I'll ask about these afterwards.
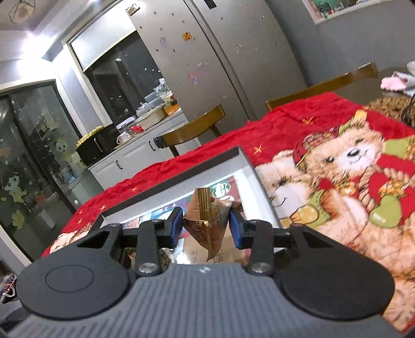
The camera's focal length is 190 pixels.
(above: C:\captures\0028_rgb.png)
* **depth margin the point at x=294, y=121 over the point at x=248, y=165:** 0.083 m.
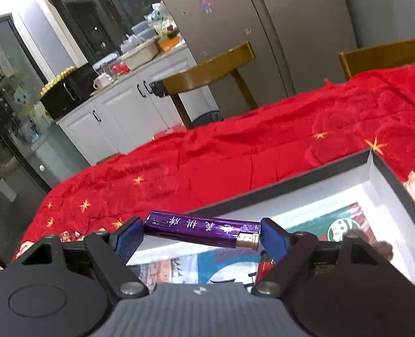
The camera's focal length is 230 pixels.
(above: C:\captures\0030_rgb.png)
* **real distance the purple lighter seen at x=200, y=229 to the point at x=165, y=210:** 0.175 m.
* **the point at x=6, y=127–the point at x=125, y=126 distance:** 1.051 m.
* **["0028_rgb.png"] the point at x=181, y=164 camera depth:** 0.483 m.
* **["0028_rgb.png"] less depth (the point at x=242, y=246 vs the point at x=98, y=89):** The point at x=242, y=246.
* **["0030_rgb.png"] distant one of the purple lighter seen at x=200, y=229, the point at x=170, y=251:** The point at x=170, y=251.
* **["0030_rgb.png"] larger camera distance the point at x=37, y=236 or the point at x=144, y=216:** The point at x=37, y=236.
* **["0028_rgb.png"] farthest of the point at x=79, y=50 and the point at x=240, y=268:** The point at x=79, y=50.
